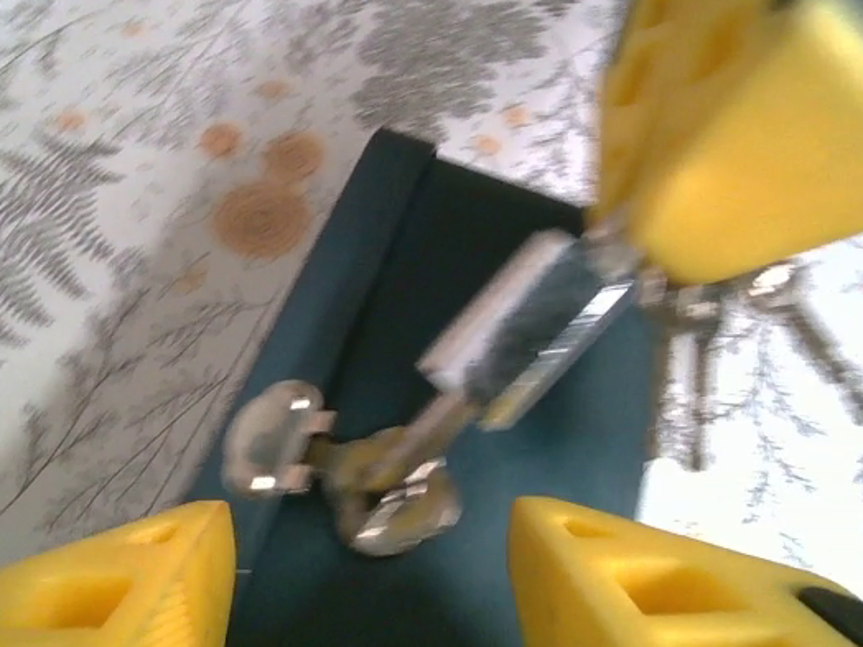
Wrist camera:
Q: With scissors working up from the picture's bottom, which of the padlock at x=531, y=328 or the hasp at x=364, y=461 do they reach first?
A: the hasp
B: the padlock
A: A
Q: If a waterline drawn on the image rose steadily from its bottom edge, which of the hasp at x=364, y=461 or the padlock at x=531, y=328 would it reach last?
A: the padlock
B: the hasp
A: A
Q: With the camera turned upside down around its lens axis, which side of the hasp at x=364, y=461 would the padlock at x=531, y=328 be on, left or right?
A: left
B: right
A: A
